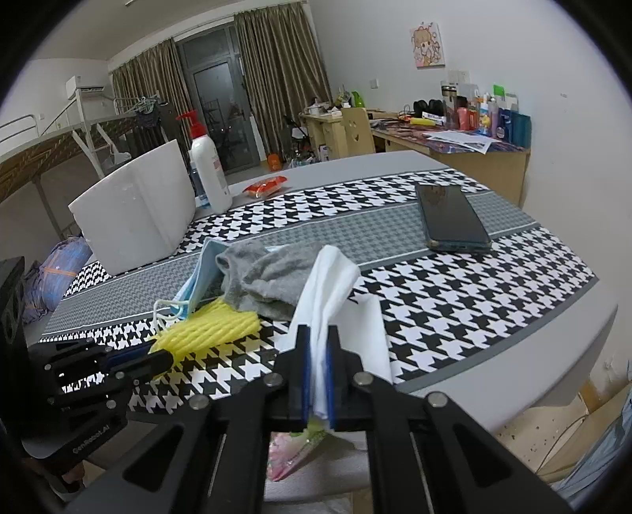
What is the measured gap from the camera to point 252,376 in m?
0.16

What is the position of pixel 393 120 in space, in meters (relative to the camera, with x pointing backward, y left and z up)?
(-1.051, -0.401, 0.779)

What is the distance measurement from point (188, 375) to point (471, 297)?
248mm

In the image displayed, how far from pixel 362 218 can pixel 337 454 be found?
266 mm

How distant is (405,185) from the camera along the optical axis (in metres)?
0.37

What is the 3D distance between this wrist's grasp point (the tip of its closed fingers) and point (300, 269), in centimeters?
7.9

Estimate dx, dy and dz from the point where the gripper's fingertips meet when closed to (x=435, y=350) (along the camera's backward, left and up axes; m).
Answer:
(-0.022, -0.084, -0.021)

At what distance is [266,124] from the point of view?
310.7 centimetres

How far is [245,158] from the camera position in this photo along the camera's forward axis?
355.0cm

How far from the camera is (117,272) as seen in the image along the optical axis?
1.056 ft

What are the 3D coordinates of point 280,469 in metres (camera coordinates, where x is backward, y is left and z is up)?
(-0.103, 0.021, -0.115)

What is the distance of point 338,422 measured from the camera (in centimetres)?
6.5

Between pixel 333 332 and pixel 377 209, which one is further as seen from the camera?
pixel 377 209

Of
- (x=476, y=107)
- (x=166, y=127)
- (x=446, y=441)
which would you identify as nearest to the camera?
(x=446, y=441)

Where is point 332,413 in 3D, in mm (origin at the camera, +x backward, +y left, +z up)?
(-67, -5, -45)

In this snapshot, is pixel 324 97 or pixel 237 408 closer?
pixel 237 408

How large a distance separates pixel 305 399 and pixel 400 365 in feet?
0.33

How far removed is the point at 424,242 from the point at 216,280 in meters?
0.23

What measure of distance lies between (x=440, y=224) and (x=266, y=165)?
3.74 m

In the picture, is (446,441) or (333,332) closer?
(446,441)

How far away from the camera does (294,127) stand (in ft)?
9.12

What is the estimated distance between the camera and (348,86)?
88.71 inches

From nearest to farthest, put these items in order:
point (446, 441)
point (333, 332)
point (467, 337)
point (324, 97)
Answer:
point (446, 441) < point (333, 332) < point (467, 337) < point (324, 97)

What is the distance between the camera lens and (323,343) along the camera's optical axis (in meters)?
0.10

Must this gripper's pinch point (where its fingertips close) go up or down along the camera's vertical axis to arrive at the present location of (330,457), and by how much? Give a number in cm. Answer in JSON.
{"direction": "down", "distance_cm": 7.3}

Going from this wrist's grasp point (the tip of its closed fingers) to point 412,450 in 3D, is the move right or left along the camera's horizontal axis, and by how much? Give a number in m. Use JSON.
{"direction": "right", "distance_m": 0.023}

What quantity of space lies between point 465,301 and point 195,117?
45.9cm
